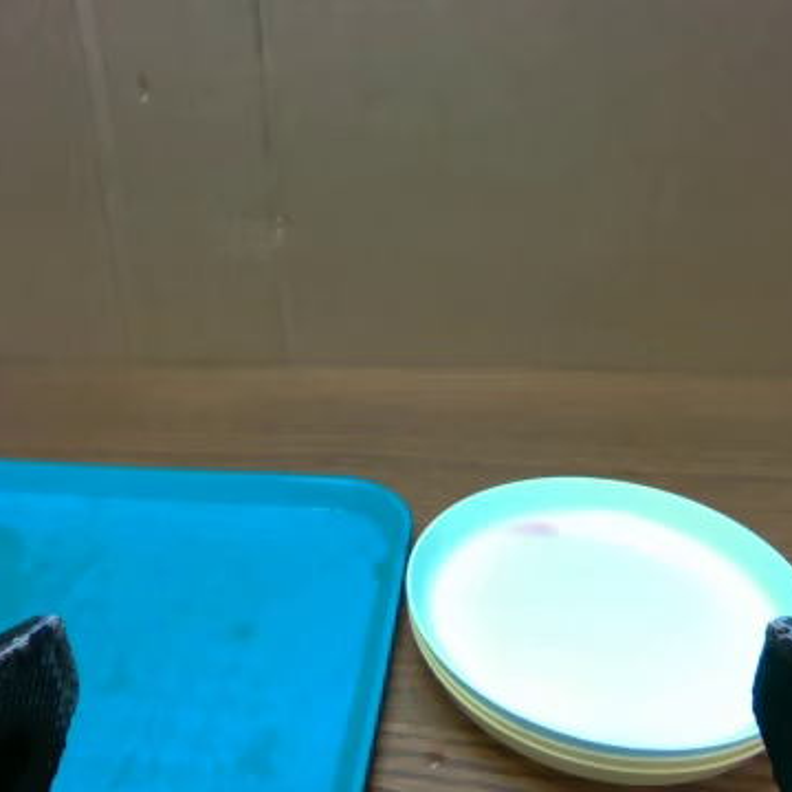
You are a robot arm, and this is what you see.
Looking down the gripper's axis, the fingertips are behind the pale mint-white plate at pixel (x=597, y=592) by 0.217 metres.
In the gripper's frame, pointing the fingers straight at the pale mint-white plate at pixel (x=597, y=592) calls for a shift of 0.093 metres right and 0.172 metres down.
